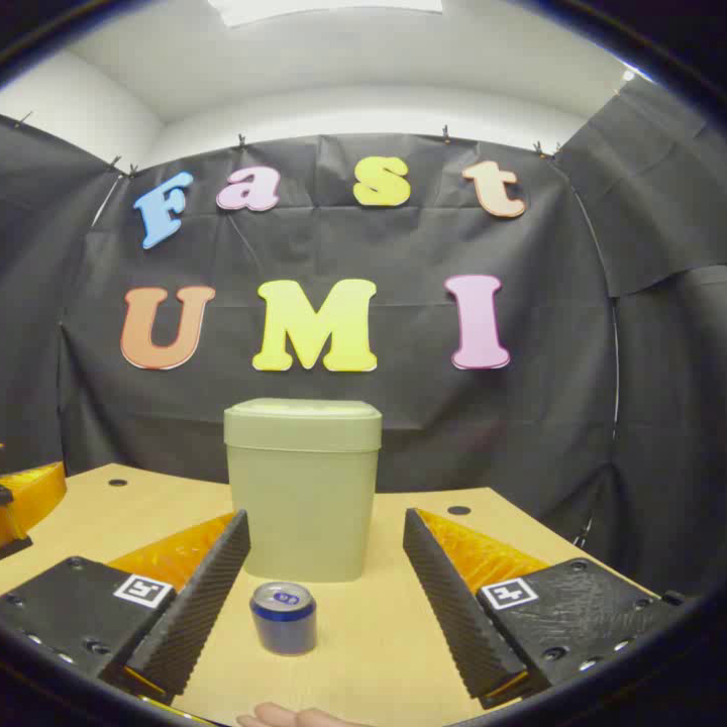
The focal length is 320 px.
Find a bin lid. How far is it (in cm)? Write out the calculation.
Location: (291, 425)
Endpoints: (224, 422), (381, 428)
Apparent size = √((381 − 224)² + (428 − 422)²) = 157 px
Physical size ≈ 19.5 cm
Distance from the camera = focal length × physical size / apparent size = 320 × 19.5 / 157 = 39.7 cm
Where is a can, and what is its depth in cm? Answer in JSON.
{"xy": [282, 604], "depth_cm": 23.7}
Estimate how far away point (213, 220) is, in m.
0.949
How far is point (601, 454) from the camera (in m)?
0.703
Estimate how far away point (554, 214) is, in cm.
75.6
